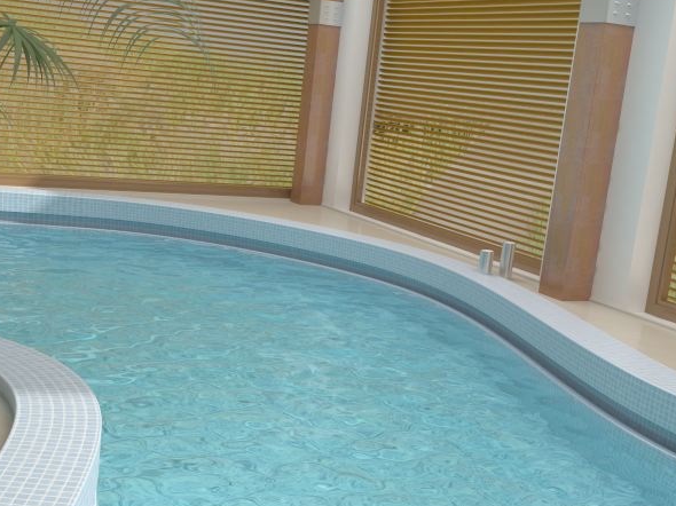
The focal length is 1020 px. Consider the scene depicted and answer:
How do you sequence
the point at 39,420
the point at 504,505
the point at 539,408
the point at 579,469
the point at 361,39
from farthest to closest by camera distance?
the point at 361,39, the point at 539,408, the point at 579,469, the point at 504,505, the point at 39,420

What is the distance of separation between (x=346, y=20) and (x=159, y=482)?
8.75m

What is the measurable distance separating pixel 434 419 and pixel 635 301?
9.94ft

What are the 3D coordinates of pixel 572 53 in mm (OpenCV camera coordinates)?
(2121, -1812, 9400)

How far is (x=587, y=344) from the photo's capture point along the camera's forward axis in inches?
258

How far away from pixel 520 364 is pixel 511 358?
0.14 metres

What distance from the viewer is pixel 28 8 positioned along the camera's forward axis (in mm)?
11440

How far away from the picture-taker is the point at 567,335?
264 inches

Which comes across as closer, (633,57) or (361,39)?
(633,57)

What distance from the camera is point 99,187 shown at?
39.1ft

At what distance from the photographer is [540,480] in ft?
16.5

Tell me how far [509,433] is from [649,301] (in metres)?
2.97

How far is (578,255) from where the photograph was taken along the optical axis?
8280 mm

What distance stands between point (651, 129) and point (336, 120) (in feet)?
17.1

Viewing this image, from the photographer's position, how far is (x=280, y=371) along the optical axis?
6.34 m

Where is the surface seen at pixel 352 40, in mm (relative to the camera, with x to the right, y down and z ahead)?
(165, -2520, 12146)

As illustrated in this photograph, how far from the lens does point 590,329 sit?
6998 mm

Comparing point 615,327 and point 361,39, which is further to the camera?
point 361,39

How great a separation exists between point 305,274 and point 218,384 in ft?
12.2

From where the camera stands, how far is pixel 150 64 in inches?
480

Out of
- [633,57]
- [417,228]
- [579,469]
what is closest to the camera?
[579,469]

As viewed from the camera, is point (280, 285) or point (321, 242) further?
point (321, 242)

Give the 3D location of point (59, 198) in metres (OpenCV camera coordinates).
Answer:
(-2.94, -0.57, 10.58)
